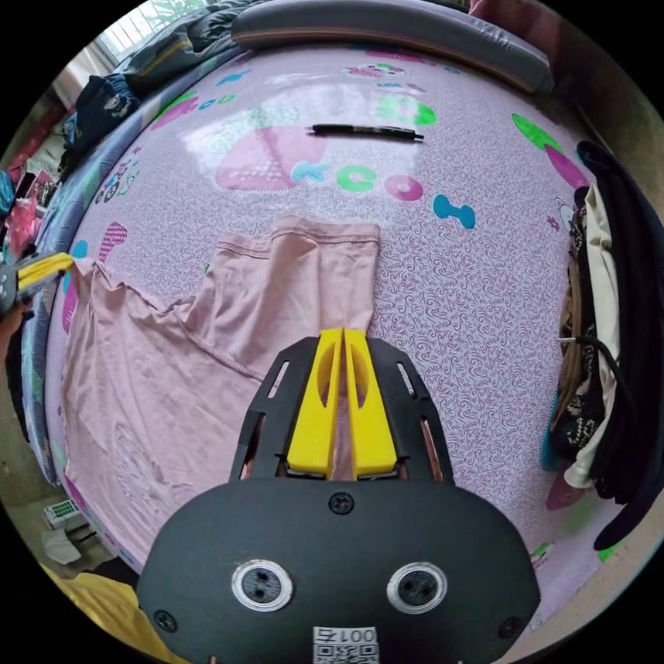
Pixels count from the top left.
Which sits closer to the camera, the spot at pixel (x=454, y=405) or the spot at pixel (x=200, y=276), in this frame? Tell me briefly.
I'd say the spot at pixel (x=454, y=405).
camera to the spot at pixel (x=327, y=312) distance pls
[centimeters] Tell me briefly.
Somewhere near 24.9 centimeters.
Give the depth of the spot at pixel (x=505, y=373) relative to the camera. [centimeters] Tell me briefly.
Roughly 22.1 centimeters from the viewpoint.
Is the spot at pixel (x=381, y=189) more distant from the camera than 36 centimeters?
no
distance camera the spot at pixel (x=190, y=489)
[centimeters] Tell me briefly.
I'd say 23.9 centimeters.
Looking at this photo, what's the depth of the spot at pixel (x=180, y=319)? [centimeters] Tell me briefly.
I'd say 25.1 centimeters.
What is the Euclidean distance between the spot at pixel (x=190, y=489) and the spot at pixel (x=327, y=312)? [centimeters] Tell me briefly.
Close to 33.9 centimeters.
